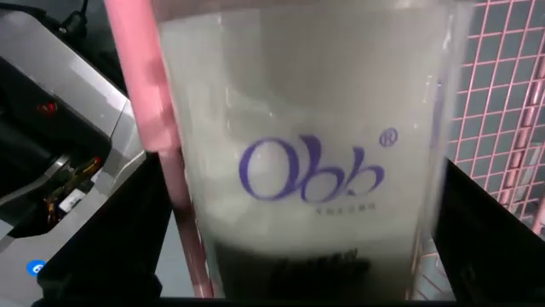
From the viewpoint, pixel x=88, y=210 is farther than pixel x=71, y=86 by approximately 112mm.
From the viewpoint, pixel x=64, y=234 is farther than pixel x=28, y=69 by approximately 144mm.
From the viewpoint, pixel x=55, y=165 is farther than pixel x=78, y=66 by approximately 125mm.
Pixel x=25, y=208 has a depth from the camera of 689mm.
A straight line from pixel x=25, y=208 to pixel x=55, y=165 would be 202mm long.
